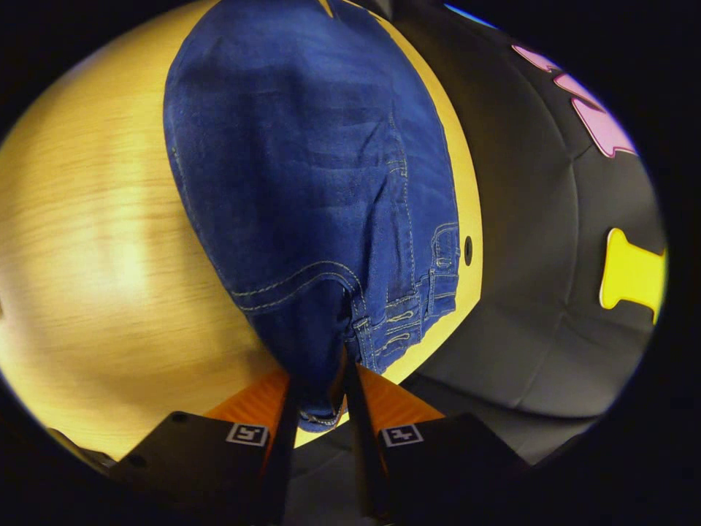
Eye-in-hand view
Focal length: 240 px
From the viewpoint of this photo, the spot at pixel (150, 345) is 7.0 centimeters away.
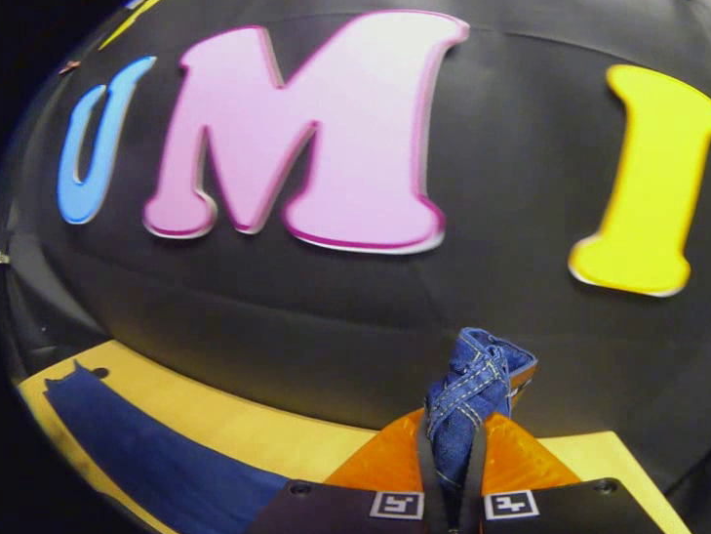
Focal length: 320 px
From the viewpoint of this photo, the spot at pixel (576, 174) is 19.5 centimeters away.
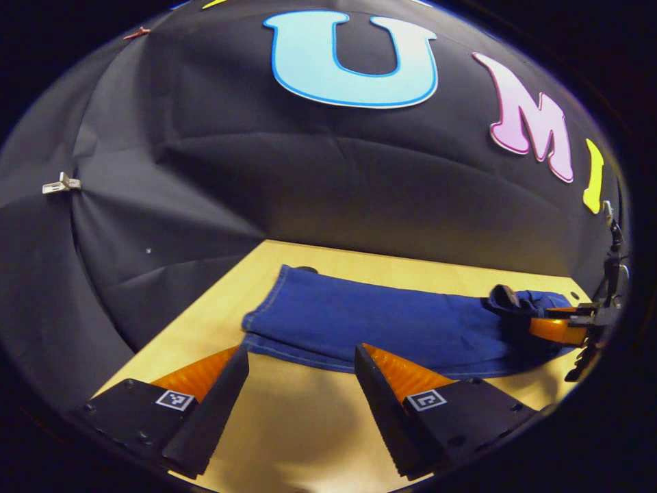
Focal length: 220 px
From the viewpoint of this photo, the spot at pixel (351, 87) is 27.4 centimeters away.
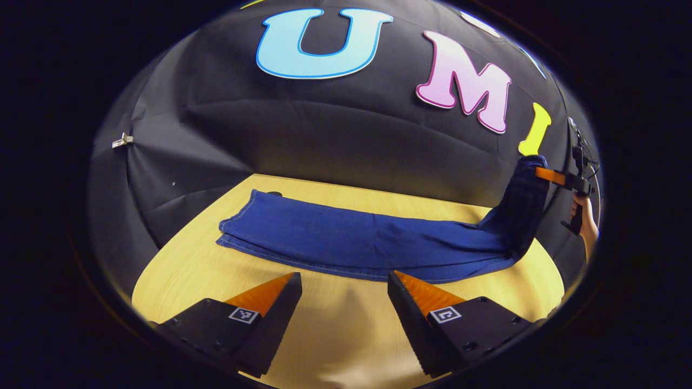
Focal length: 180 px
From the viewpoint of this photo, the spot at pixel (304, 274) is 26.3 centimeters away.
